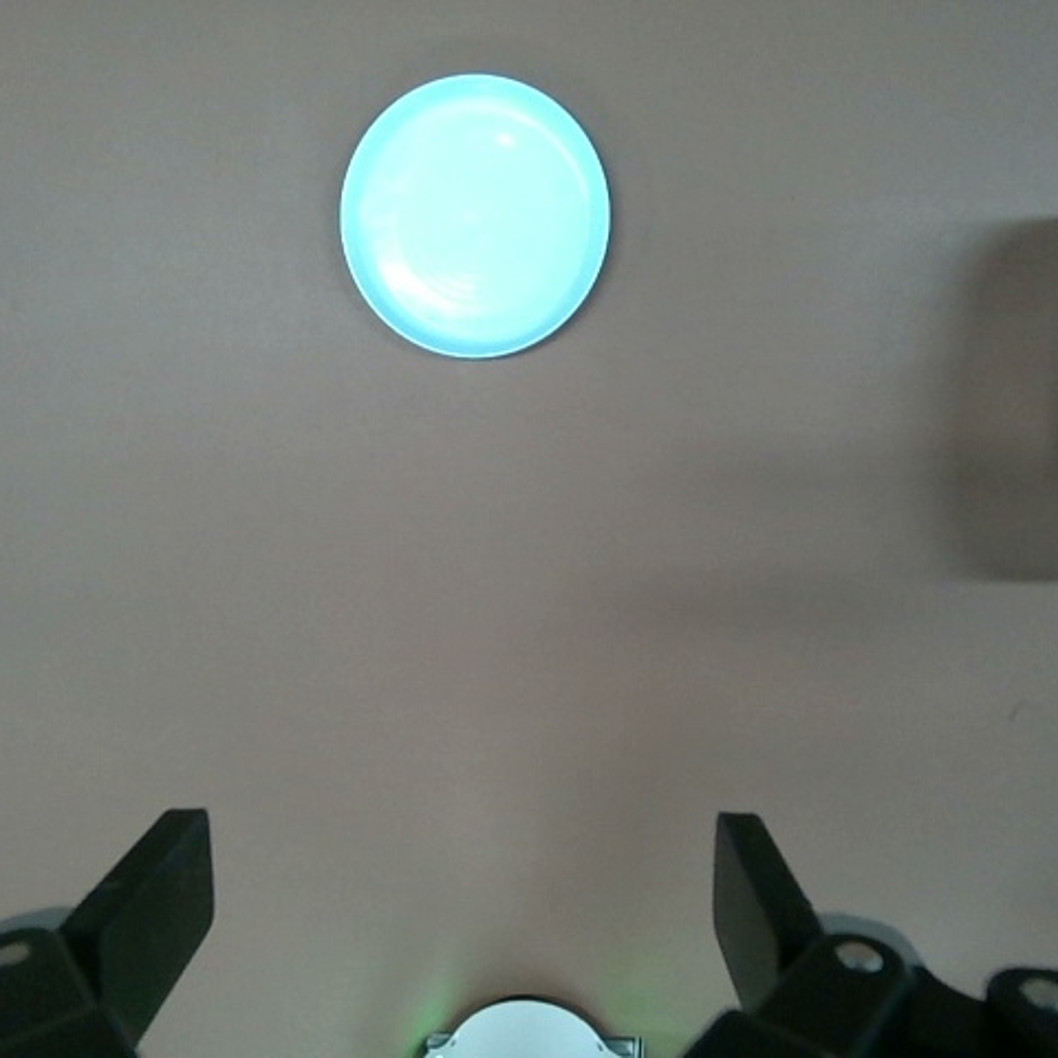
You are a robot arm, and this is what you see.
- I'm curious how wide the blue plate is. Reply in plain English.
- The real width of the blue plate is roughly 18.3 cm.
